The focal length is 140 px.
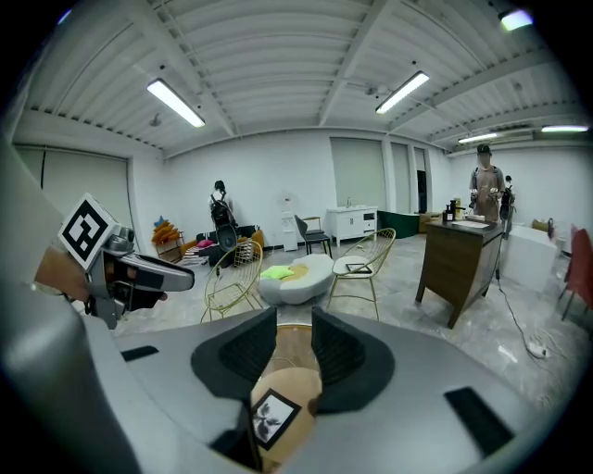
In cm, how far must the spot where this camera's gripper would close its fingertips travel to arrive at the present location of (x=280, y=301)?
123.4

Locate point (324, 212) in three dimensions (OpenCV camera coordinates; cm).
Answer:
(68.5, -63.2, 312.9)

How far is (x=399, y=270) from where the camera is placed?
1.589m

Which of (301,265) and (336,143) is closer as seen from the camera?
(301,265)

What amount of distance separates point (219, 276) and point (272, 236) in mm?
1465

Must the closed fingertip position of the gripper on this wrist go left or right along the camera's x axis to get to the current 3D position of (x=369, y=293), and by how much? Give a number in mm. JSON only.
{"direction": "right", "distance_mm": 781}

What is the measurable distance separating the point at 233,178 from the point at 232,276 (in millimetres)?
2109

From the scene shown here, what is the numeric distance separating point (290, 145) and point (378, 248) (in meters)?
2.835

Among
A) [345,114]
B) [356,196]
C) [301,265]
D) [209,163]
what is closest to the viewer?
[301,265]

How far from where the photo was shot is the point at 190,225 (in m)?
2.914

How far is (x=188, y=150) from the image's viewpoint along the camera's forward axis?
2.404 metres

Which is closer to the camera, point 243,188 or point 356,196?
point 243,188

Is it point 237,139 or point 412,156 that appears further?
point 412,156

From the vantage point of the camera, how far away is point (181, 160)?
254.1cm

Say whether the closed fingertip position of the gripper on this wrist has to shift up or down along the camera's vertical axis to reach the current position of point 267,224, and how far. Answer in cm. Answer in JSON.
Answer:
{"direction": "up", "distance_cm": 40.0}

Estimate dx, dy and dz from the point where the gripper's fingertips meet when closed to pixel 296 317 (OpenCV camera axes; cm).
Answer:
(2.6, 63.3, 104.4)

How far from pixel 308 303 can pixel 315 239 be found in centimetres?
102.7

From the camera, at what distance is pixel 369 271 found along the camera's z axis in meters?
0.830

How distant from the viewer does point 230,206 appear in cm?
225.8

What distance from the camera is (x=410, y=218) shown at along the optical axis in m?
2.695

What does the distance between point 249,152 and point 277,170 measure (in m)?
0.756

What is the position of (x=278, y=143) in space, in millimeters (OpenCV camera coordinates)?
(-359, -2128, 2693)

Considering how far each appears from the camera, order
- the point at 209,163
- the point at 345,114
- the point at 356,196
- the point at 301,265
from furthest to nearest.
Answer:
the point at 356,196
the point at 209,163
the point at 345,114
the point at 301,265

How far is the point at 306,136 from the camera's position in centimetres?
270.6

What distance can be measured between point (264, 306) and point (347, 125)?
376.7 cm

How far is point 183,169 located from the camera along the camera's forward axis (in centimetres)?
260.8

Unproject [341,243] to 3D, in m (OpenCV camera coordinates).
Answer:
(1.027, 0.087, 2.992)
